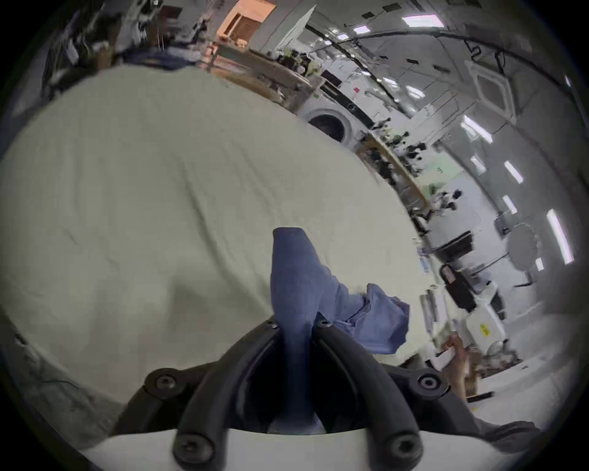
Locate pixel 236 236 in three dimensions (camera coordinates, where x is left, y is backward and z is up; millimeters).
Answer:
(89, -259, -1)

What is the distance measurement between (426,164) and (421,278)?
17.756 feet

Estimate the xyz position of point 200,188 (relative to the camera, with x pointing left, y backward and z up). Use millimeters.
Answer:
(156, -256, 79)

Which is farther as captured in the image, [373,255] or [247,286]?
[373,255]

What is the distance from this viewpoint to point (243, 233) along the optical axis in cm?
26.9

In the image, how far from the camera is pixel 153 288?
0.15 meters

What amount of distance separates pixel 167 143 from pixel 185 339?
336 millimetres

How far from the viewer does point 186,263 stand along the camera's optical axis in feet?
0.64

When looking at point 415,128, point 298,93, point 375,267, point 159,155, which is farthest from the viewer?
point 415,128

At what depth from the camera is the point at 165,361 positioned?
0.402ft

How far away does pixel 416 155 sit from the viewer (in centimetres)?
335.9

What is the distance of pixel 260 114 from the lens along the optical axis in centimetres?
55.4

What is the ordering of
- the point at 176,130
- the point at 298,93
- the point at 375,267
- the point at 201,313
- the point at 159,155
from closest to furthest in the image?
1. the point at 201,313
2. the point at 159,155
3. the point at 176,130
4. the point at 375,267
5. the point at 298,93

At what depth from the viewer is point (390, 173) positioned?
12.682ft

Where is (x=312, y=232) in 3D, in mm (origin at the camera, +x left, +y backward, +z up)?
(-38, -371, 7)

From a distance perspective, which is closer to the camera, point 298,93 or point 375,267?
point 375,267

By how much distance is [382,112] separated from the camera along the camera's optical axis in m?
5.75

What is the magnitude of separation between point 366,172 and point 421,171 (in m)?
4.26

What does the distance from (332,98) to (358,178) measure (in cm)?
79.6

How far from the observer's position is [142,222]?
17.6cm

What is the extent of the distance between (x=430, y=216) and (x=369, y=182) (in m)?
3.99

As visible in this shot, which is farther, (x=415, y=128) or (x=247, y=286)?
(x=415, y=128)

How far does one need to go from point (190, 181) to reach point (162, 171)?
0.182 feet
